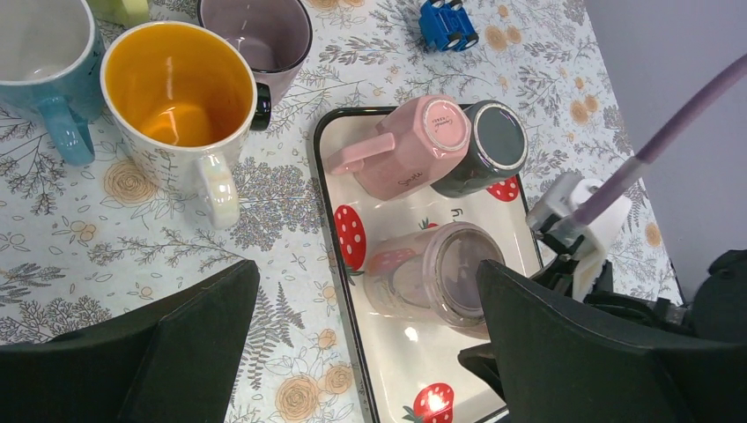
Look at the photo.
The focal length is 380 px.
| camera depth of the handle at x=66, y=125 | 23 centimeters |
| forward gripper travel left to the pink mug at x=416, y=147 | 17 centimeters |
| left or right from the jaws to the handle at x=66, y=125 | left |
| the pink mug at x=416, y=147 offset left or right of the gripper | 4 centimeters to the right |
